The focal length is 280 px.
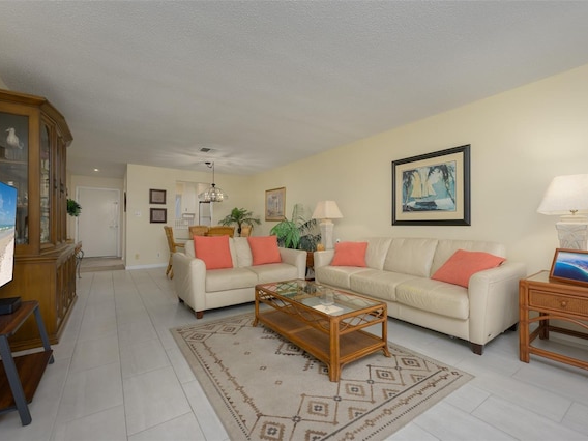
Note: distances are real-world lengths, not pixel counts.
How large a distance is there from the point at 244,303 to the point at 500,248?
293cm

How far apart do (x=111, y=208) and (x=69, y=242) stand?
469cm

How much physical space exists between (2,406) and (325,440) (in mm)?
1595

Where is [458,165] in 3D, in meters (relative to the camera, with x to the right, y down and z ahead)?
(1.87, -0.63, 3.13)

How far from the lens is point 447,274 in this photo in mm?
2669

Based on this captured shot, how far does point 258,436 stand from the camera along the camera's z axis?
1379 mm

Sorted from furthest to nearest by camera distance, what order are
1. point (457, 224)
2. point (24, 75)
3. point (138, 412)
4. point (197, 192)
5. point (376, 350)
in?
point (197, 192) > point (457, 224) > point (24, 75) > point (376, 350) > point (138, 412)

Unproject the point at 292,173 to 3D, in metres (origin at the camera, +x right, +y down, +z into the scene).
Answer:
(-0.02, -1.01, 6.04)

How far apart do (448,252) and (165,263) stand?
6.05 metres

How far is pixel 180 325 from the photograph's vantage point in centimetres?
289

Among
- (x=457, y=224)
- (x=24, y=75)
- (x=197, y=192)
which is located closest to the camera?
(x=24, y=75)

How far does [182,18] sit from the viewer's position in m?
1.80

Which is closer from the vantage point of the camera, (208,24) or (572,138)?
(208,24)

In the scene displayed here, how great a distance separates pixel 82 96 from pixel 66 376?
258 cm

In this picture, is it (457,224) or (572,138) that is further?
(457,224)

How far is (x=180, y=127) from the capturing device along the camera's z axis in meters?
3.88

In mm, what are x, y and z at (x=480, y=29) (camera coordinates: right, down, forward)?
(1252, -1276, 1832)

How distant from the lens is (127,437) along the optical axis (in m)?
1.40

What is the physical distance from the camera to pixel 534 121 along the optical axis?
8.38ft

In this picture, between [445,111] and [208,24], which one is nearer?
[208,24]

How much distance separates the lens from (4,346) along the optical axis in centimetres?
144

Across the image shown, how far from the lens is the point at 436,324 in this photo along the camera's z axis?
95.8 inches

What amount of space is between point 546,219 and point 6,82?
5.09 m
